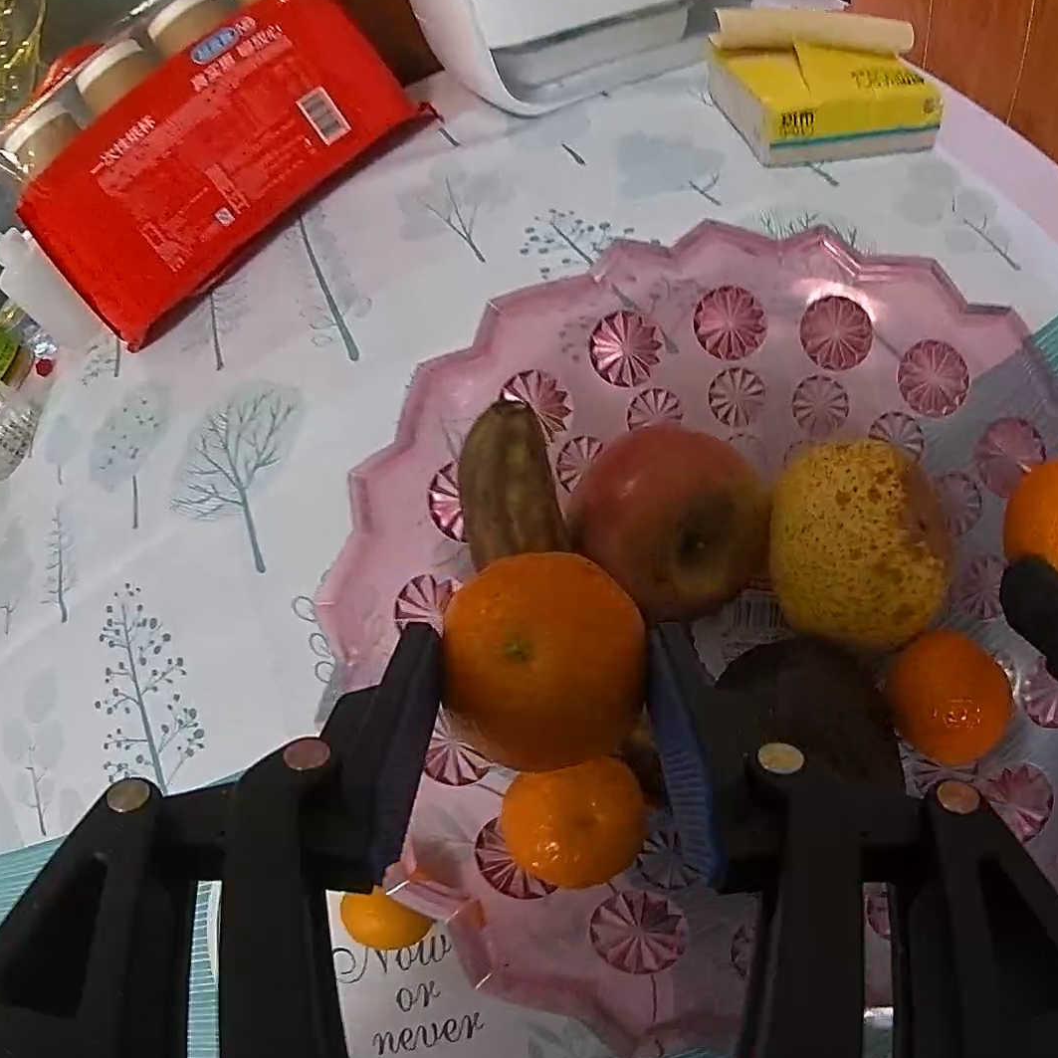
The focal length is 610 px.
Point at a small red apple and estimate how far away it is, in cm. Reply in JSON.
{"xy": [667, 510], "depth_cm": 18.0}
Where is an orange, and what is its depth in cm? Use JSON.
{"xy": [545, 645], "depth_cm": 10.9}
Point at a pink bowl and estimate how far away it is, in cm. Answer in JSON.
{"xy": [749, 339], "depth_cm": 22.7}
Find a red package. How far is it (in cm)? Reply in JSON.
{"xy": [275, 102], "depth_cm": 33.9}
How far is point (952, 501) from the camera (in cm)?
19.2
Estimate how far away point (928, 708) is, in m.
0.141
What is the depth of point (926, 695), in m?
0.142
